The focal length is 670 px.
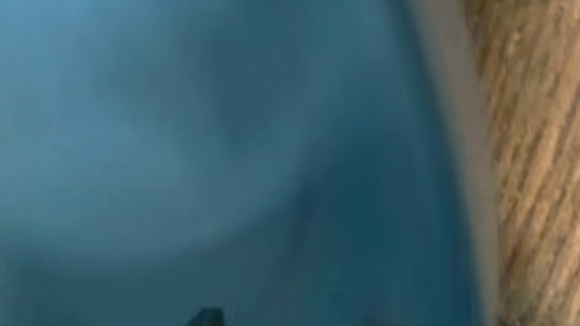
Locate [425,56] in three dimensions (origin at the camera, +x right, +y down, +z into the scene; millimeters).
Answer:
(18, -14, 85)

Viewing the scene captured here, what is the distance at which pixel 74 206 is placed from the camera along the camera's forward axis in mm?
117

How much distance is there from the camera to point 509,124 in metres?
0.088

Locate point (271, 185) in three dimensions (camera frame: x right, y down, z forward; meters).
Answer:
(-0.003, 0.003, 0.099)

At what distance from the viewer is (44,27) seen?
10.6 centimetres

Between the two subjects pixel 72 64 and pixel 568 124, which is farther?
pixel 72 64

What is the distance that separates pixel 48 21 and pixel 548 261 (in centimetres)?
8.3

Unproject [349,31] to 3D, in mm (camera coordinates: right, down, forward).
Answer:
(8, -17, 86)

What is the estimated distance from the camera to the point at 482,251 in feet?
0.311

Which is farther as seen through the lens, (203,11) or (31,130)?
(31,130)

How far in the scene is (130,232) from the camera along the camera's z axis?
0.372 ft

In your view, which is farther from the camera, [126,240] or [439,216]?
[126,240]

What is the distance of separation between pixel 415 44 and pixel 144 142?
4.5 cm

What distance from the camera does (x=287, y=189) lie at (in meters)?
0.098

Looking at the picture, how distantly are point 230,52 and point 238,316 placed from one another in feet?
0.142

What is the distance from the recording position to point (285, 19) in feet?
0.289

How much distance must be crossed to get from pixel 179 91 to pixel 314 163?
0.023 metres

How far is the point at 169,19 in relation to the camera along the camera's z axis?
0.095 meters

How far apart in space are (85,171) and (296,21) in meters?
0.047

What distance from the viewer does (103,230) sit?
11.6 centimetres
